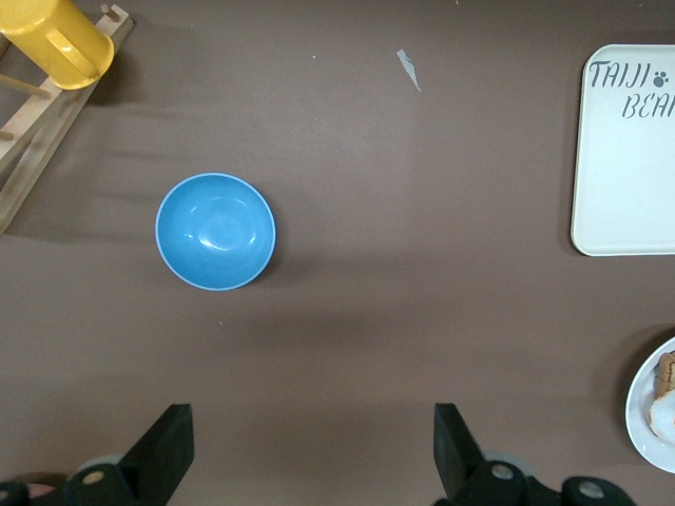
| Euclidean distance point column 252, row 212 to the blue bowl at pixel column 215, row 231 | 5.3 centimetres |
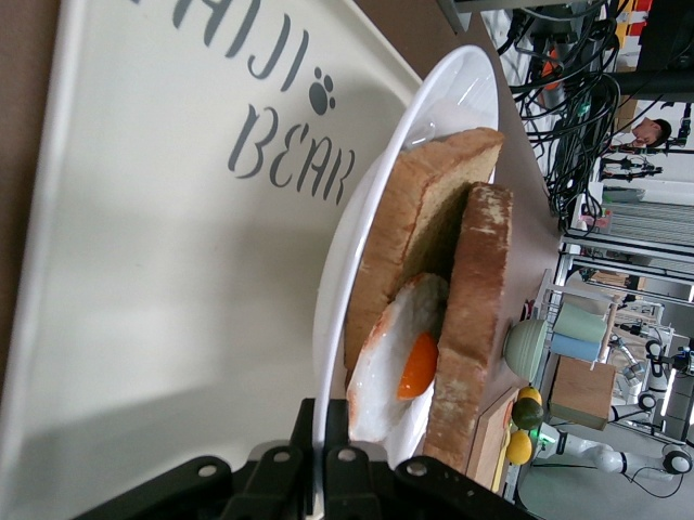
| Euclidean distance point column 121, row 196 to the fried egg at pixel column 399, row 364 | 12.2 centimetres |
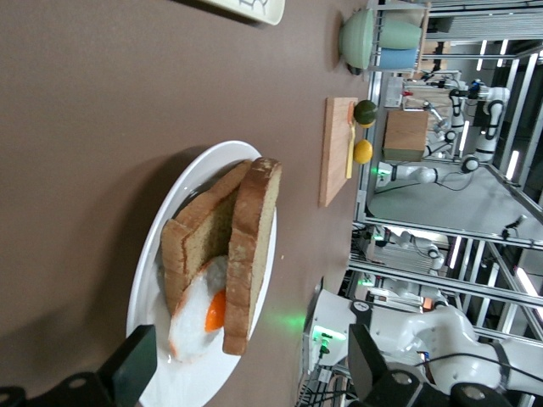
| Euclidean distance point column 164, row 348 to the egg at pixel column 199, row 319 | 3.1 centimetres |
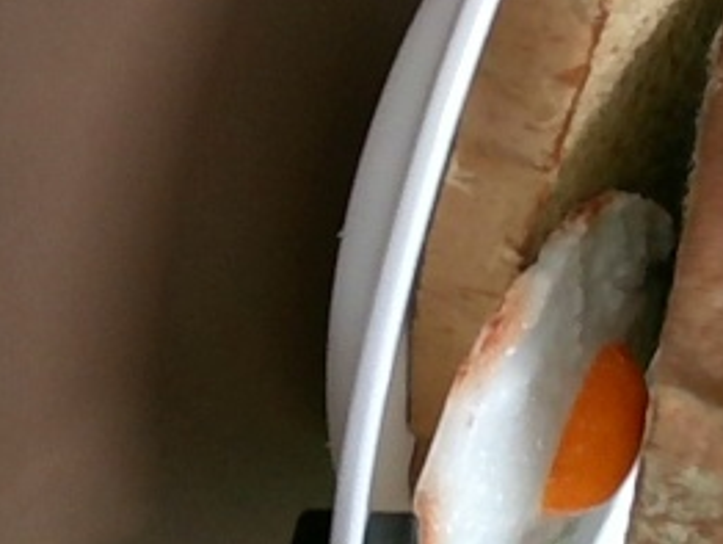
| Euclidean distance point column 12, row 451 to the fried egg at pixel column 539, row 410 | 8.2 centimetres |
